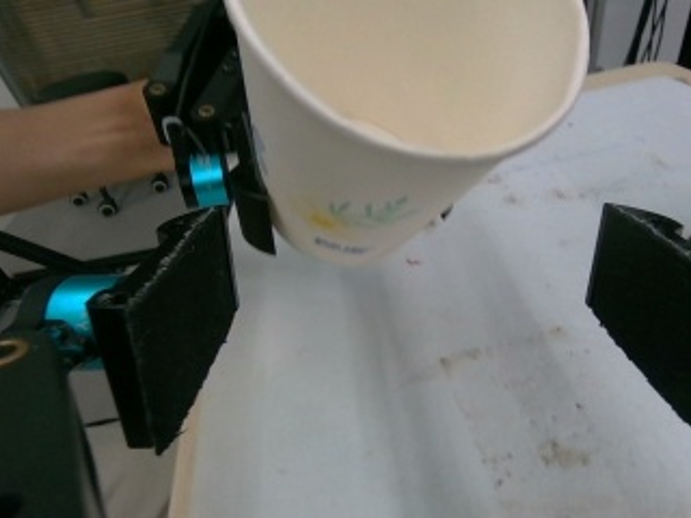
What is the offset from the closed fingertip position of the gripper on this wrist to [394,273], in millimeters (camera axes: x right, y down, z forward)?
(19, 4, 219)

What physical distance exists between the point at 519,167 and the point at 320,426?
0.29 m

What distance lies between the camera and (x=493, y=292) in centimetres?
29.8

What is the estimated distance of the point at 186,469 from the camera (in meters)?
0.24

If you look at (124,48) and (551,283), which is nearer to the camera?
(551,283)

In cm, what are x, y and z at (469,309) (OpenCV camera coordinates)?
(7.8, 3.2, 29.0)

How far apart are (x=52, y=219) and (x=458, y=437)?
229.0cm

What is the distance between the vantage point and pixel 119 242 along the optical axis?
5.961ft

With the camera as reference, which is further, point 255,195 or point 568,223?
point 568,223

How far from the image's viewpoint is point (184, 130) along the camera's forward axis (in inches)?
6.00

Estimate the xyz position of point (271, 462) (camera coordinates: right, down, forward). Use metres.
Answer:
(-0.037, 0.102, 0.236)

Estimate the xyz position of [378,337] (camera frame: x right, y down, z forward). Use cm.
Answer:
(2.1, 4.8, 28.7)

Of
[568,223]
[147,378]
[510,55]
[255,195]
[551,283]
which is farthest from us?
[568,223]

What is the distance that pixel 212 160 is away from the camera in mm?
144

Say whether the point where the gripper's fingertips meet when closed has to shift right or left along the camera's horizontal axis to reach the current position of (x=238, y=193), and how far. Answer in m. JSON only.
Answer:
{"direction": "left", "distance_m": 0.045}

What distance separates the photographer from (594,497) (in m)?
0.19

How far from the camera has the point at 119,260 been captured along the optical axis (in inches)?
64.33

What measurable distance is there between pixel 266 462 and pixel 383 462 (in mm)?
59

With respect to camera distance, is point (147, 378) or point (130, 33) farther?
point (130, 33)

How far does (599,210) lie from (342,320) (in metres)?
0.21

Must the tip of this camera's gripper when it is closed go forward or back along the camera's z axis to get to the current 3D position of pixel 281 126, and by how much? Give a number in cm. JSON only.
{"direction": "back", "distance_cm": 3.3}

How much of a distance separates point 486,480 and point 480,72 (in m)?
0.18

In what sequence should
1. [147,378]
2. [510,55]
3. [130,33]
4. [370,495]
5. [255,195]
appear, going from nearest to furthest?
1. [147,378]
2. [510,55]
3. [255,195]
4. [370,495]
5. [130,33]

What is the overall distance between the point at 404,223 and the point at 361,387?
18.2 centimetres

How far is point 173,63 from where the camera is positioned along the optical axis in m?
0.16

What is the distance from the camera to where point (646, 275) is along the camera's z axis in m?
0.09

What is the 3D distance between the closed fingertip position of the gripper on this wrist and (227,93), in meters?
0.09
